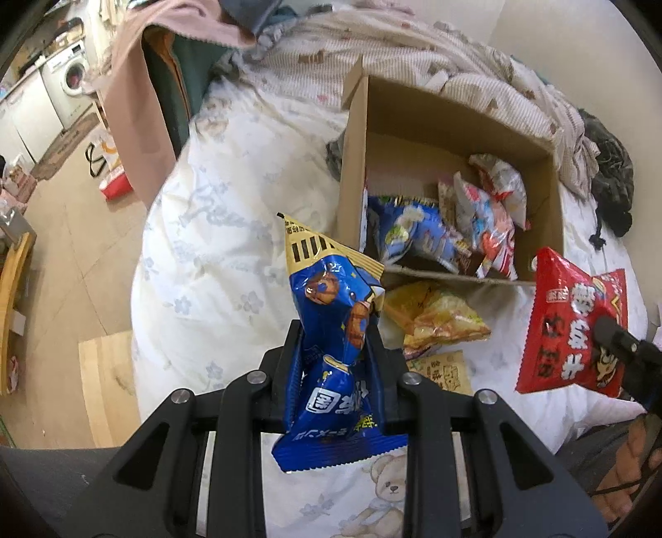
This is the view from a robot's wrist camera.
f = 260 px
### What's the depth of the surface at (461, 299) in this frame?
0.220 m.

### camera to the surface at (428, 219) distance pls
0.231 m.

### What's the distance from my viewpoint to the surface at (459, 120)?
0.232 m.

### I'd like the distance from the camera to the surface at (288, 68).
0.471 m.

